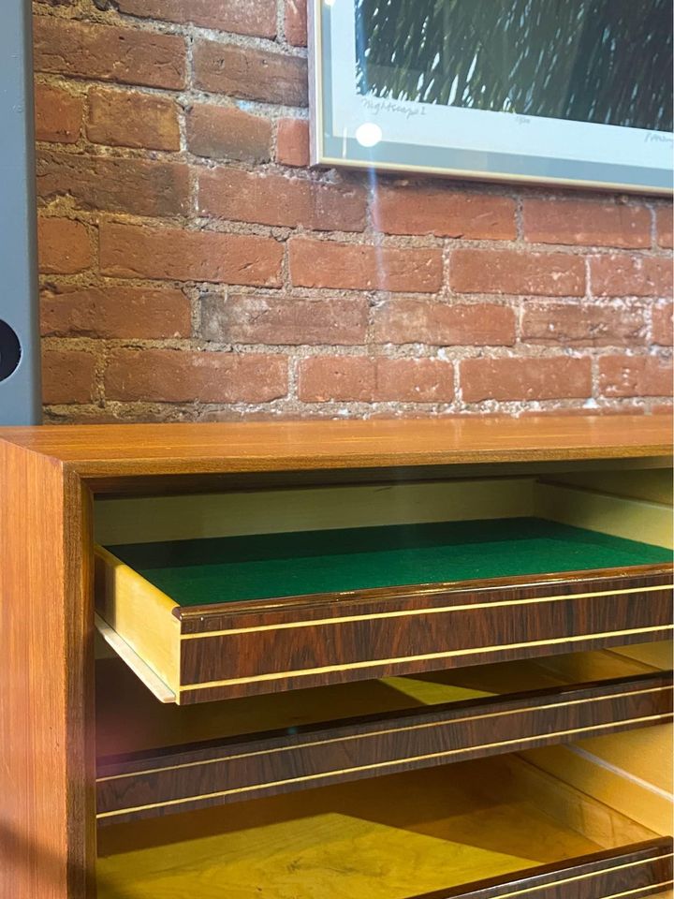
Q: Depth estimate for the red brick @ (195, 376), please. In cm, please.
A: Approximately 147.5 centimeters.
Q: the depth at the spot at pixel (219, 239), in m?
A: Approximately 1.476 meters.
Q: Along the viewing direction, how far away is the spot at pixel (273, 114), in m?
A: Approximately 1.490 meters.
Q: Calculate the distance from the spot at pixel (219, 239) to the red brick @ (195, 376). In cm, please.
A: Approximately 15.4 centimeters.
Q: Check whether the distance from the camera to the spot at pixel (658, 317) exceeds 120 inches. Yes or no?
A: No.
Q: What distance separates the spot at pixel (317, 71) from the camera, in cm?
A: Approximately 147.9 centimeters.
